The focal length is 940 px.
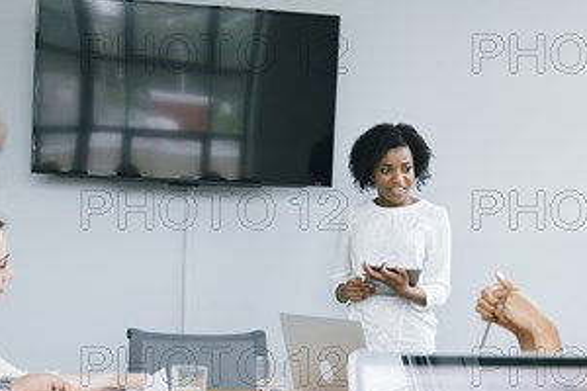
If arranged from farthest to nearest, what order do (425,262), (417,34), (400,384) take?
(417,34), (425,262), (400,384)

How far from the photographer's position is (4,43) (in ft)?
14.3

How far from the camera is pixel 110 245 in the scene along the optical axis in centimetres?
440

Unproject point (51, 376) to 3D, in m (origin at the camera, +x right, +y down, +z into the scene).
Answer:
(-0.57, 0.43, 2.18)

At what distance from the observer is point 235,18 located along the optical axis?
14.8 ft

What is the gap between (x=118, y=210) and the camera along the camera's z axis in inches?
174

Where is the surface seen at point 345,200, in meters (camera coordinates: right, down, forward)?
(0.26, 0.03, 4.71)

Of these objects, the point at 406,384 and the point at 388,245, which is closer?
the point at 406,384

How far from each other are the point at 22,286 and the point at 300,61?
1691 millimetres

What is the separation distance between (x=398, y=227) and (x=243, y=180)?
91 centimetres

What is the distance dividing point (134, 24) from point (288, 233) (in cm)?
123

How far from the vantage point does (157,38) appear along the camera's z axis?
4.43 meters

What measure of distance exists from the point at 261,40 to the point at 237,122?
406 millimetres

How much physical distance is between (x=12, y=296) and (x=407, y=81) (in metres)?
2.22

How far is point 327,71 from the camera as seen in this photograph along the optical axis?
4.60m

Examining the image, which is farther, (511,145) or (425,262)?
(511,145)

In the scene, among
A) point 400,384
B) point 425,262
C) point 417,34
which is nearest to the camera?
point 400,384

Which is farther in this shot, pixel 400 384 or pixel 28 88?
pixel 28 88

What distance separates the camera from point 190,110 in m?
4.46

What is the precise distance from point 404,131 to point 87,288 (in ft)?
5.36

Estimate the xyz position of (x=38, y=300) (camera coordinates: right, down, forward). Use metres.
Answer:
(-1.19, 0.49, 4.32)

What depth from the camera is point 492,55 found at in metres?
4.99

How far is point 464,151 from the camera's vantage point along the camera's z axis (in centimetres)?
490
